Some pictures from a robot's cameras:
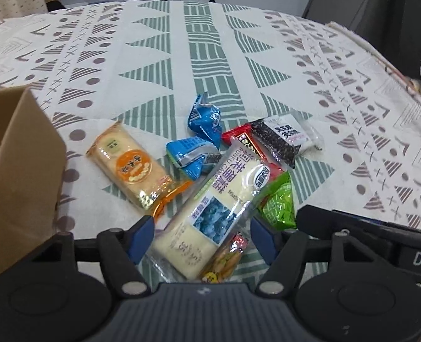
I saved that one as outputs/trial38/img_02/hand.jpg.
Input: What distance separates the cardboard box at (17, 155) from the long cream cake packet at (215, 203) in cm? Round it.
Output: around 14 cm
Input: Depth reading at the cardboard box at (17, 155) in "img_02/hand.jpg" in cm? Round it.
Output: around 11 cm
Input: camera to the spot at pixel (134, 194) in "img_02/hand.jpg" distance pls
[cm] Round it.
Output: around 18 cm
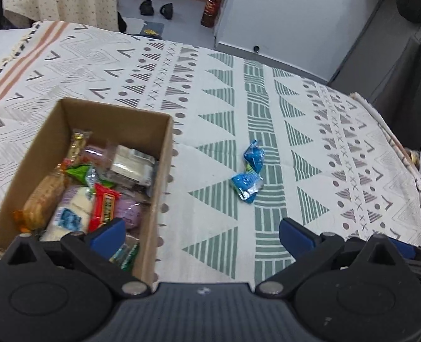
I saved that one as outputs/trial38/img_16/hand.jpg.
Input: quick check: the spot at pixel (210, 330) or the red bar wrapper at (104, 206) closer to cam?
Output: the spot at pixel (210, 330)
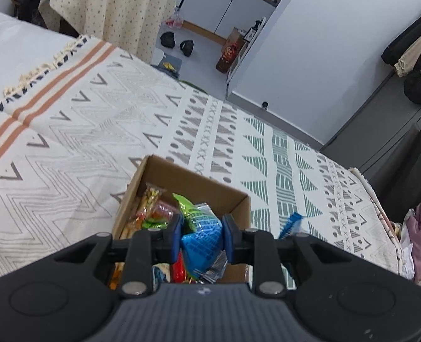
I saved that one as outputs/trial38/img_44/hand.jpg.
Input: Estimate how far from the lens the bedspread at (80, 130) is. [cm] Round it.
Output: around 39 cm
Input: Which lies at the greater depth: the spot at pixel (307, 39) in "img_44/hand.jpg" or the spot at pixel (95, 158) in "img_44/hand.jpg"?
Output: the spot at pixel (307, 39) in "img_44/hand.jpg"
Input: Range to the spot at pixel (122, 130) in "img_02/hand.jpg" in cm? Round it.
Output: around 21 cm
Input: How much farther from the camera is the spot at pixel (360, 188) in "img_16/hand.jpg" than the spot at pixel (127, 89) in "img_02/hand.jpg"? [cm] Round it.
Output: 18 cm
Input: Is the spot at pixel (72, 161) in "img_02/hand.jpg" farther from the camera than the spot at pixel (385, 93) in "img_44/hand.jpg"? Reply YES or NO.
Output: NO
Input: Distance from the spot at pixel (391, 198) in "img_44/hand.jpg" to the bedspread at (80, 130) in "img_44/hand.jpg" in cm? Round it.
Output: around 106 cm
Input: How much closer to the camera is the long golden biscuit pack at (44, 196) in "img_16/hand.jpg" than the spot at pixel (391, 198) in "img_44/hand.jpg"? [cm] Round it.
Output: 52 cm
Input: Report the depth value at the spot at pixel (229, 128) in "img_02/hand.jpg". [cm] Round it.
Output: around 25 cm
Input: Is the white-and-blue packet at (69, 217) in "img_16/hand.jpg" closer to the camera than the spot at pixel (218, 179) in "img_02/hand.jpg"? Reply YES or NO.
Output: NO
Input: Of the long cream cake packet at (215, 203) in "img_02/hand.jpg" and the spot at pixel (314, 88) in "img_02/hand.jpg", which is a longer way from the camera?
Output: the spot at pixel (314, 88) in "img_02/hand.jpg"
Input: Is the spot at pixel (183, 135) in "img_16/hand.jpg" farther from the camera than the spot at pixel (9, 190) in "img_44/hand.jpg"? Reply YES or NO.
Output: YES
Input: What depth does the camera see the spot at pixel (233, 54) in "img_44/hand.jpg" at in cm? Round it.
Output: around 179 cm
